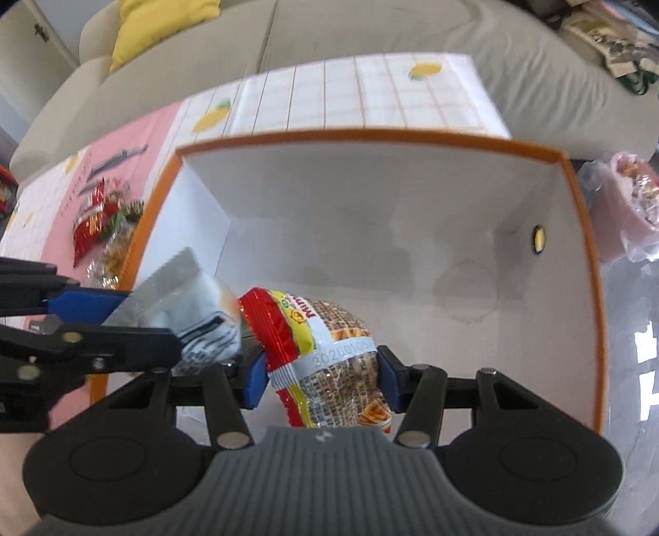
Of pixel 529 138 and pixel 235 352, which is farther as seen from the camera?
pixel 529 138

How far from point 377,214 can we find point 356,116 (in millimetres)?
163

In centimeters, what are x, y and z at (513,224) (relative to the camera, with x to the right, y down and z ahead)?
(16.4, -4.7, 23.1)

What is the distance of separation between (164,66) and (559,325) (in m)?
0.874

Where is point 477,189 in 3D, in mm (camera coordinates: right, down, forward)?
(114, -66, 204)

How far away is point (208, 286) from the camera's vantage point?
0.111 m

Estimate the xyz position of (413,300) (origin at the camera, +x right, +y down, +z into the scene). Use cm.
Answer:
(7.4, 1.9, 25.0)

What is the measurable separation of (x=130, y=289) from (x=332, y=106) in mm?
326

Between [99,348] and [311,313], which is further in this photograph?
[311,313]

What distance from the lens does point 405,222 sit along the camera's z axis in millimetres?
272

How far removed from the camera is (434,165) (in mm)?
194

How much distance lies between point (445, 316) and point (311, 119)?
0.287 metres

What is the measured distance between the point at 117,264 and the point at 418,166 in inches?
11.64

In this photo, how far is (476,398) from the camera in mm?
78

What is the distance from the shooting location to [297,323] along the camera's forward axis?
0.391ft

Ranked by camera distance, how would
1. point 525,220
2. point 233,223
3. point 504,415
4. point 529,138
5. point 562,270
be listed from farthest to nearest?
1. point 529,138
2. point 233,223
3. point 525,220
4. point 562,270
5. point 504,415

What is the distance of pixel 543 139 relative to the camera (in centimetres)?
49.7

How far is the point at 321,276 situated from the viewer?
0.900ft

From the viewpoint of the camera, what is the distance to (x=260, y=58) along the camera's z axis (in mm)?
494

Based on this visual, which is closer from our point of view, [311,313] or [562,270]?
[311,313]

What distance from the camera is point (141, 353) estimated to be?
0.095 meters

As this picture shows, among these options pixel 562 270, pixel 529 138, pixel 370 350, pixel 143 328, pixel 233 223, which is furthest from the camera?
pixel 529 138

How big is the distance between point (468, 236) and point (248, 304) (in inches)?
8.42
